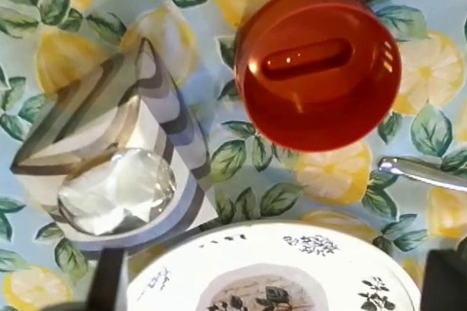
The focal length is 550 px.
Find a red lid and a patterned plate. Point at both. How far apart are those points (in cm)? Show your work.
Red lid: at (318, 57), depth ≈ 46.3 cm
Patterned plate: at (257, 271), depth ≈ 59.5 cm
Offset across the image ≈ 19.6 cm
Depth offset = 59.5 - 46.3 = 13.2 cm
Straight-line distance = √(offset across the image² + depth offset²) = √(19.6² + 13.2²) = 23.6 cm
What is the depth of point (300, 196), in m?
0.553
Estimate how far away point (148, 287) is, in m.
0.579
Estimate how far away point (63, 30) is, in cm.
46.6
